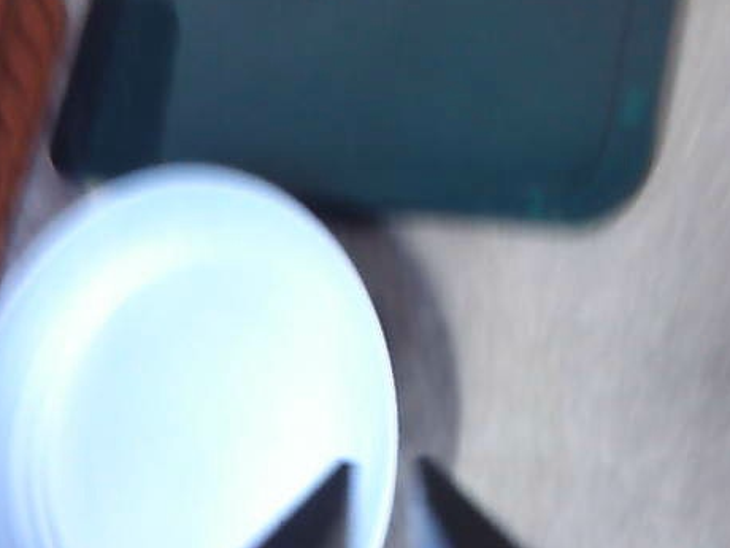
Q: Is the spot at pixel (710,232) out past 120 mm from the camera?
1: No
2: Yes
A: 2
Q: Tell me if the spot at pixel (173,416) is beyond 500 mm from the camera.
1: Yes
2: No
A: 2
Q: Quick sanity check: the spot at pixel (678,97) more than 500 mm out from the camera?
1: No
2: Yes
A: 1
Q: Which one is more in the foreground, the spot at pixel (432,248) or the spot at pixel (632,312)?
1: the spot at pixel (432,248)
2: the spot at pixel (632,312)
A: 2
